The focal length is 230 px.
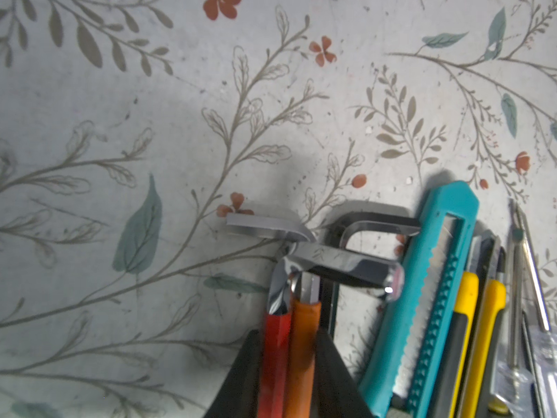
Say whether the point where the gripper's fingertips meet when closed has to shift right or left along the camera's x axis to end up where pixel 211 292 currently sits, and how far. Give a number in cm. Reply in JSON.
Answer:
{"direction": "left", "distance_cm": 3.0}

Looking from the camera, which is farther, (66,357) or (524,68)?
(524,68)

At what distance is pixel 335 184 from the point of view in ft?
0.348

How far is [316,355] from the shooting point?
84 millimetres

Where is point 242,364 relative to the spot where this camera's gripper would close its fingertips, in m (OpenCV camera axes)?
(-0.014, -0.005, -0.019)

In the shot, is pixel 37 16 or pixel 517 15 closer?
pixel 37 16

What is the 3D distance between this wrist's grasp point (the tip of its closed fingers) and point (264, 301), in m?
0.018

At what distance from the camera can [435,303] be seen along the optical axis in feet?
0.372

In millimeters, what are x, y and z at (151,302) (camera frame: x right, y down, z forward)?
(-49, 34, 93)

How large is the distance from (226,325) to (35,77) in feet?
0.353

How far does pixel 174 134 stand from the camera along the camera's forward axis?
92mm

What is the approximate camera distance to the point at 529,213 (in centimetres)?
13.1

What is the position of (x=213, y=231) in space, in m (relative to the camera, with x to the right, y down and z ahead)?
(-0.026, 0.008, 0.096)

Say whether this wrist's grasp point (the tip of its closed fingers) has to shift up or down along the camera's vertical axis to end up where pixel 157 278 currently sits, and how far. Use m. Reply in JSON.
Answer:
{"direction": "up", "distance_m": 0.026}

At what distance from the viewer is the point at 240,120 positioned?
9.7 cm

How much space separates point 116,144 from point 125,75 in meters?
0.024

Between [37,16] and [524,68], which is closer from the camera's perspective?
[37,16]

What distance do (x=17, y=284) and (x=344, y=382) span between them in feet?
0.369

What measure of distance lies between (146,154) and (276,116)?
0.174 ft

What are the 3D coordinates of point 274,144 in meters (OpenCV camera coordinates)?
(-0.002, -0.026, 0.100)

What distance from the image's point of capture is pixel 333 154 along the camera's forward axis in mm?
105

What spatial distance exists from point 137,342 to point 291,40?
0.130m

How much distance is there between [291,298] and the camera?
0.307 ft

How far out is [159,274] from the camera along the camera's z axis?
93mm

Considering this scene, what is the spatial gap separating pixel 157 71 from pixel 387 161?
104 mm
